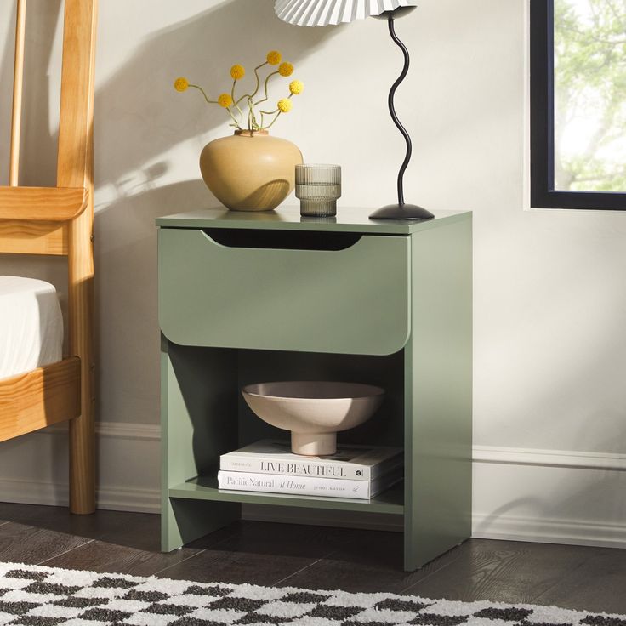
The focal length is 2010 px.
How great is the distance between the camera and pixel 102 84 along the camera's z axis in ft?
16.2

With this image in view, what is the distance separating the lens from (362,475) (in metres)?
4.02

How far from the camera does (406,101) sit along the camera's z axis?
14.8ft

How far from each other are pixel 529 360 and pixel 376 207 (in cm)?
51

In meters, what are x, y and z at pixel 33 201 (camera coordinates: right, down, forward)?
(-0.66, -0.27, 4.77)

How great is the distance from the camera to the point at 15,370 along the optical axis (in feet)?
14.5

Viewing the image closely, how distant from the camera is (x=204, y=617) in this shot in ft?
11.4

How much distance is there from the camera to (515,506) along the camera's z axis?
176 inches

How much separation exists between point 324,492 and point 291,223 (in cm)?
56

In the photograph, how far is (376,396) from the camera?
4.21 meters

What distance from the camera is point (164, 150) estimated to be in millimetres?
4850

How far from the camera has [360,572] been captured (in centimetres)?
400

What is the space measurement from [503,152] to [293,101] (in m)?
0.55

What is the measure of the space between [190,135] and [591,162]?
9.27 ft

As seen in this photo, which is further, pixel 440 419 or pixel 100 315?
pixel 100 315

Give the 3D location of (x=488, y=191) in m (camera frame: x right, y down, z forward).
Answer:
(0.39, -0.27, 4.44)

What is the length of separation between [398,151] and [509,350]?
1.70 feet

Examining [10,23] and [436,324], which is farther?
[10,23]

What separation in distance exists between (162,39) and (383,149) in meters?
0.65

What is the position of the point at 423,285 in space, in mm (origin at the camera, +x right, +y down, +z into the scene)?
(216, -54, 3896)

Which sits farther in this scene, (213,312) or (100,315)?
(100,315)
